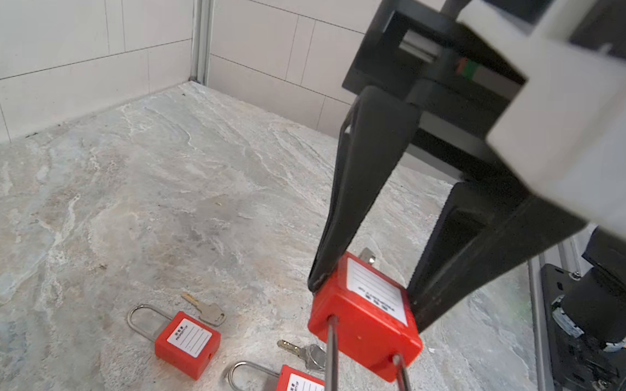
### distance camera point [276, 55]
(1) 32.5 in
(2) 17.3 in
1

### Depth reading at point [539, 229]?
(1) 5.5 in
(2) 9.6 in
1

### Range to point [442, 358]?
(1) 7.7 in
(2) 1.9 in
(3) 3.9 in
(4) 15.4 in
4

### Give me the range from the camera to point [483, 264].
(1) 8.6 in
(2) 5.7 in
2

### How far does the camera sit from point [476, 128]?
(1) 5.3 in
(2) 22.3 in
(3) 10.9 in
(4) 2.6 in
1

